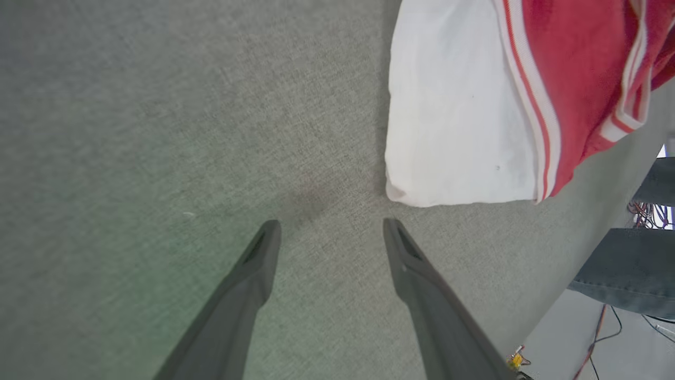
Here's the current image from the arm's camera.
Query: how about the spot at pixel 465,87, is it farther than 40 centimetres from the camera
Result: No.
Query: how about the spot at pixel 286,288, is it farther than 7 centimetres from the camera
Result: Yes.
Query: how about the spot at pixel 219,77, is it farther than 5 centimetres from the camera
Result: Yes.
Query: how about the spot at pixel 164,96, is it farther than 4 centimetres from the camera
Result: Yes.
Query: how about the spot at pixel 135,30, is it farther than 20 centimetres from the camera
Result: No.
